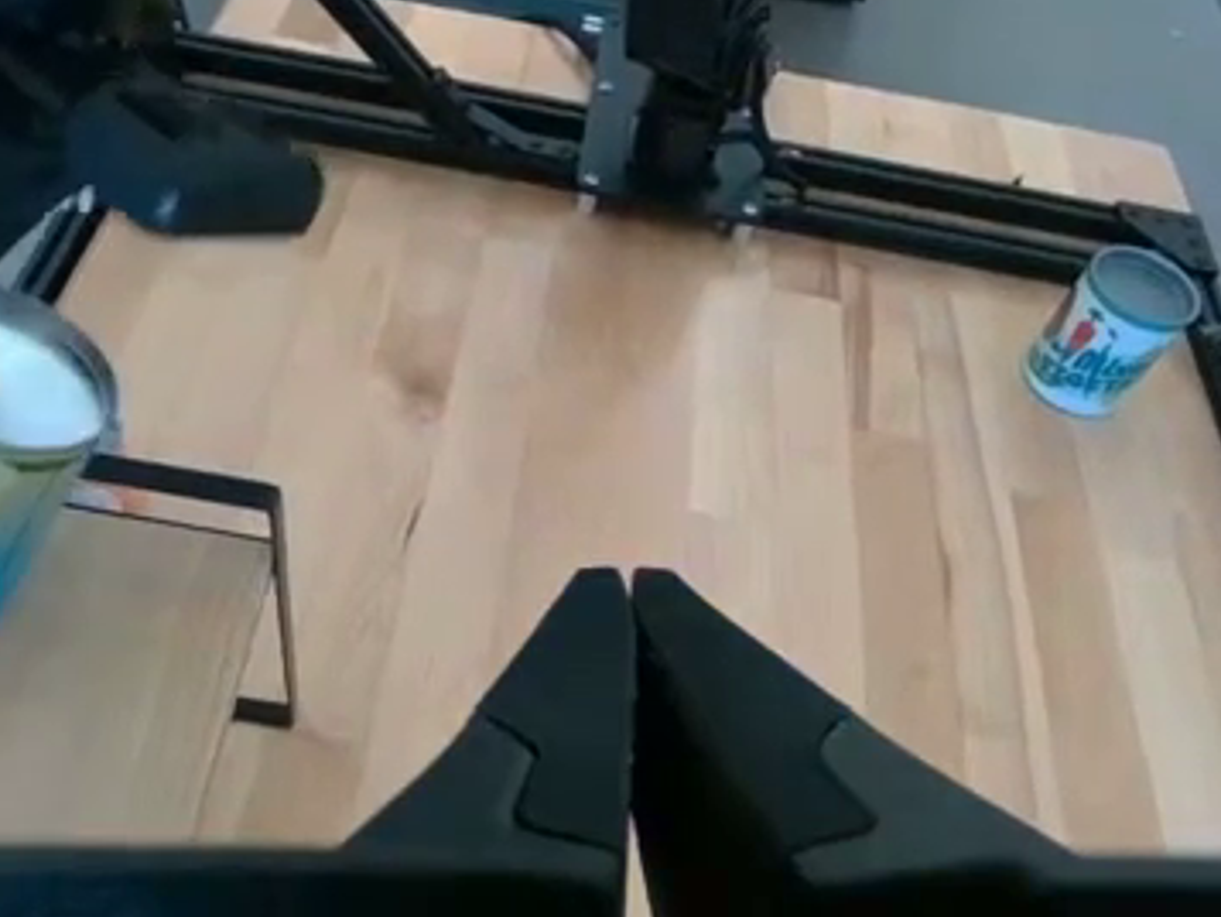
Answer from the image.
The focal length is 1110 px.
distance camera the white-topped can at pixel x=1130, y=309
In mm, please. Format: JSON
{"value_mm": 629}
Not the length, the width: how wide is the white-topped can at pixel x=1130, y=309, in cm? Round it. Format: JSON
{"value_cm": 6}
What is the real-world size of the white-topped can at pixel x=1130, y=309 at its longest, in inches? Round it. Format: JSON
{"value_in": 4}
